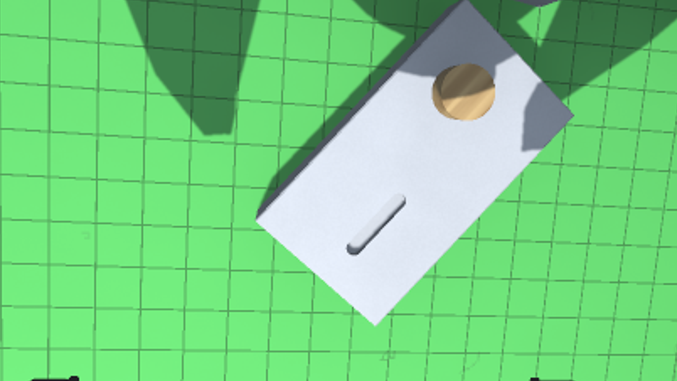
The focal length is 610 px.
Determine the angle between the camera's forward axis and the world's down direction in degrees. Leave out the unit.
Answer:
10
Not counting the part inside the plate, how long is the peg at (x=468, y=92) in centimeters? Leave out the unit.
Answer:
1
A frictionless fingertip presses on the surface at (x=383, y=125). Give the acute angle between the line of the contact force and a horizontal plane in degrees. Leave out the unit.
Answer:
90
